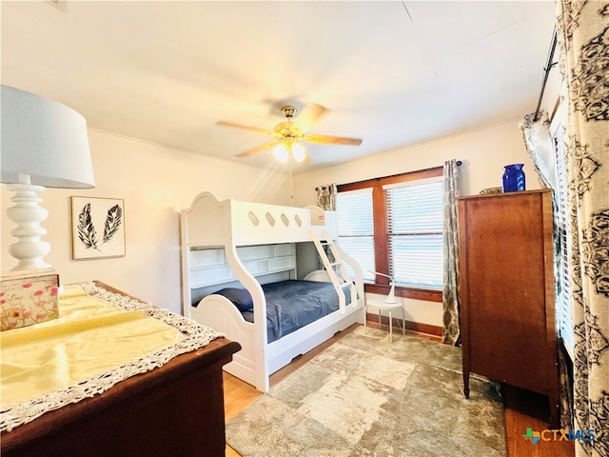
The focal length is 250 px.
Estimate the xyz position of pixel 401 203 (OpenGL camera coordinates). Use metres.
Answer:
(1.34, 0.35, -3.47)

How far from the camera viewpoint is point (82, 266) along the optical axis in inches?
95.3

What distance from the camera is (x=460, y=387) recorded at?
6.93 feet

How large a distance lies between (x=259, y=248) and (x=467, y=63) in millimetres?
3183

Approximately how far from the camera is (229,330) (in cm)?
246

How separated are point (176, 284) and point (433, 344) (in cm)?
314

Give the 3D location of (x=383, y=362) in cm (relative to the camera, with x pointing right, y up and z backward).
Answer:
(81, -137, -256)

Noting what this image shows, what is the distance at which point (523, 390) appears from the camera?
6.75ft

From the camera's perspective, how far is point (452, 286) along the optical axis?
2908 millimetres

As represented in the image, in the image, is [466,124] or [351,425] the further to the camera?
[466,124]

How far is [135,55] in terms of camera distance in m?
1.52

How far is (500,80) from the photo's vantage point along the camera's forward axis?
1902 mm

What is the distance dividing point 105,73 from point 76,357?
190 centimetres

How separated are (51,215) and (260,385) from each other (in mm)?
2425

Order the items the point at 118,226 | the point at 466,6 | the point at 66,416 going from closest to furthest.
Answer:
the point at 66,416
the point at 466,6
the point at 118,226

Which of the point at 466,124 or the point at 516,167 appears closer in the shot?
the point at 516,167

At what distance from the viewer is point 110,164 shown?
260cm

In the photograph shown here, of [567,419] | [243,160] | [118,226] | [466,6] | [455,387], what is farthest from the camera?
[243,160]

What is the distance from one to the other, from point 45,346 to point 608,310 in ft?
4.67

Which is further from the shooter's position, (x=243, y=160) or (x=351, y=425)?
(x=243, y=160)

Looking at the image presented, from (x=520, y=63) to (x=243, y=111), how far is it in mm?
2087

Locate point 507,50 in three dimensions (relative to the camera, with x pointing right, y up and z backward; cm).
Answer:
(129, 113, -159)

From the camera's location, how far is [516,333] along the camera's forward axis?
1.79 meters
